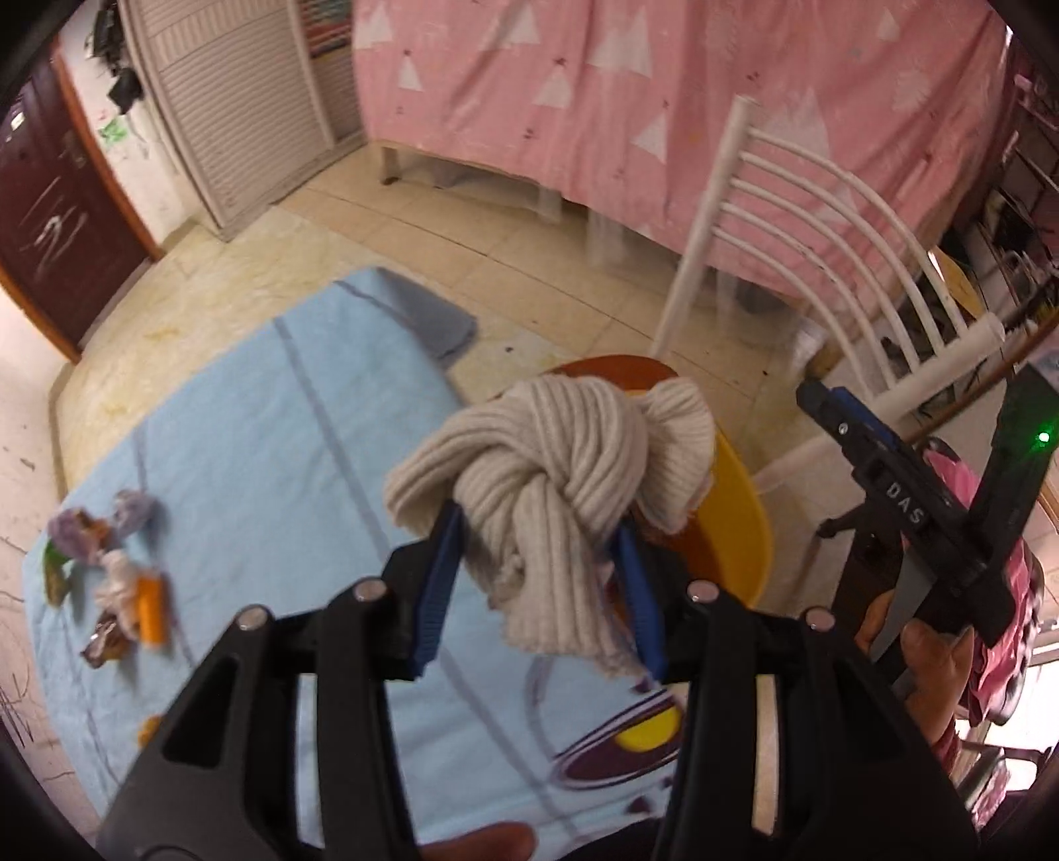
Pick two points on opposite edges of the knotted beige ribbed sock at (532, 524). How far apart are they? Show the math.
Real size ≈ 7.7 cm
Opposite edges: (501, 611), (586, 378)
Size in the image = √((586 − 501)² + (611 − 378)²) = 248 px
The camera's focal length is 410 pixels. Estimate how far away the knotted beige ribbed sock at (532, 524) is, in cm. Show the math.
Depth = focal length × real size ÷ size in the image = 410 × 7.7 ÷ 248 = 12.7 cm
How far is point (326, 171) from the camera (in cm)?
171.8
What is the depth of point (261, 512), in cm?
20.0
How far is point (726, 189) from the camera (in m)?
0.393
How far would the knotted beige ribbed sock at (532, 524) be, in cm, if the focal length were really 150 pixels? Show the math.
Depth = focal length × real size ÷ size in the image = 150 × 7.7 ÷ 248 = 4.7 cm
